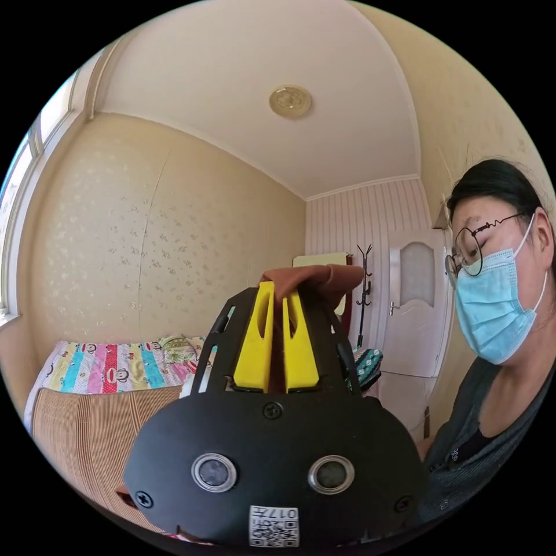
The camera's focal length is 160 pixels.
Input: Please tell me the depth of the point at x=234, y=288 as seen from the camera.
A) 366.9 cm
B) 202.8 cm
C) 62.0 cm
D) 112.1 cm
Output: B
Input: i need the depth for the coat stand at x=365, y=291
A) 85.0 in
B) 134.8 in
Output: A
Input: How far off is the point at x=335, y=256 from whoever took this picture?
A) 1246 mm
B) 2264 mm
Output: B
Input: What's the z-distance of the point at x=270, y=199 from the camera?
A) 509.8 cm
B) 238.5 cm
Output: B
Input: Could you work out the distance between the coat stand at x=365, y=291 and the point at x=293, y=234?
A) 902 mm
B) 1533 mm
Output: B
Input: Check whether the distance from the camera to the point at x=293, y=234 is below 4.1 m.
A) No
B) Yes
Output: B
